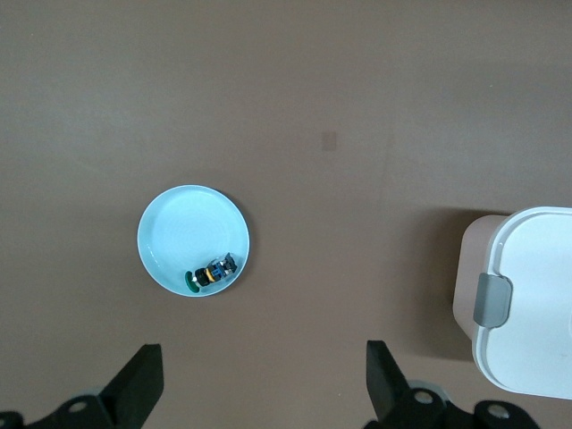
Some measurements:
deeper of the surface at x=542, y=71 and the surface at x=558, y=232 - the surface at x=542, y=71
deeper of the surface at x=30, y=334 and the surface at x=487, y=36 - the surface at x=30, y=334
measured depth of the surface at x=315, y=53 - 21.1 inches
